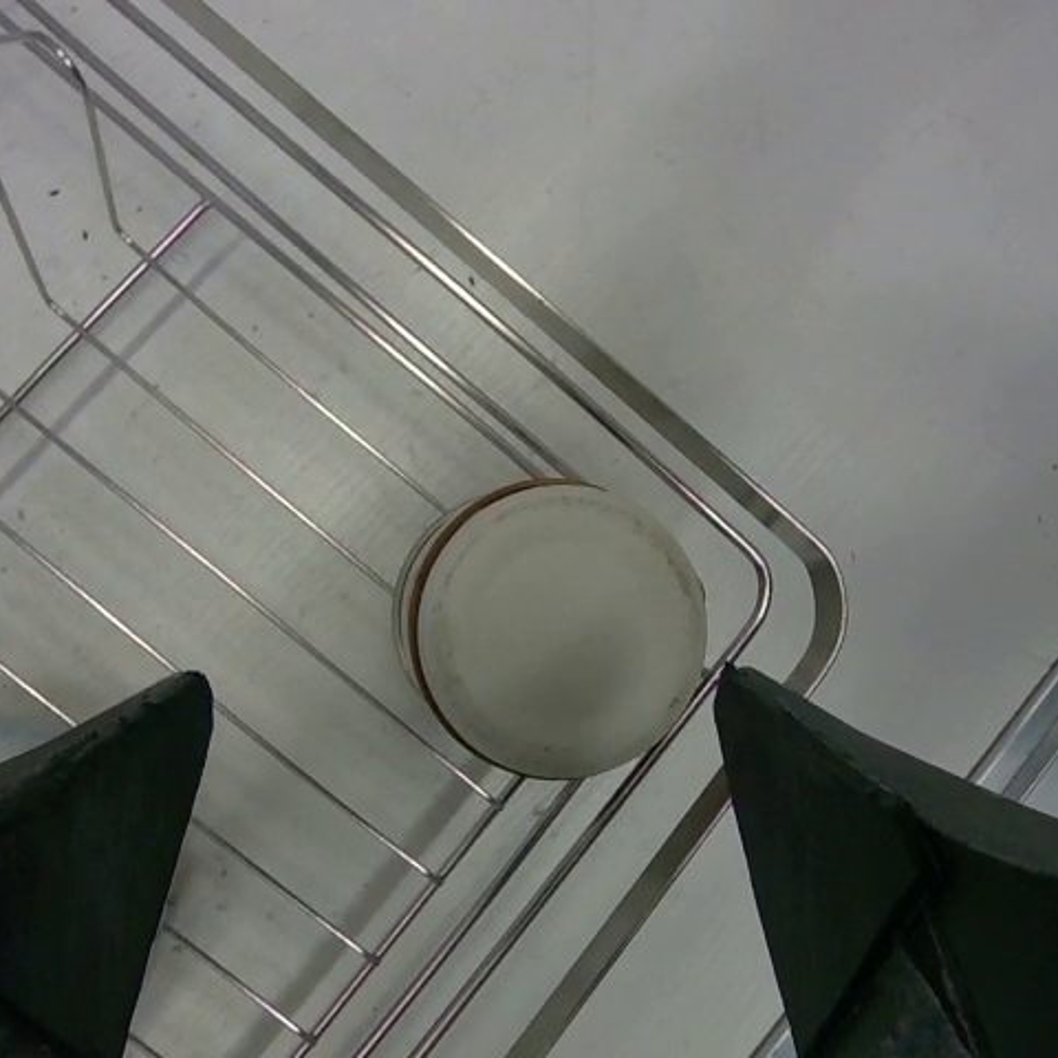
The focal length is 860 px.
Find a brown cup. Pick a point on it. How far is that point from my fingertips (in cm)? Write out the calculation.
Where the fingertips would meet: pixel (475, 678), depth ≈ 14.8 cm
Brown cup: pixel (558, 629), depth ≈ 18.6 cm
Forward = object depth - fingertip depth = 18.6 - 14.8 = 3.8 cm
Right of the fingertips ≈ 1.6 cm
Down from the fingertips ≈ -0.4 cm
Total distance = √(forward² + right² + down²) = √(3.8² + 1.6² + (-0.4)²) = 4.1 cm
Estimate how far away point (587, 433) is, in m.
0.31
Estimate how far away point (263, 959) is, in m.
0.28
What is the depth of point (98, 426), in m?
0.28
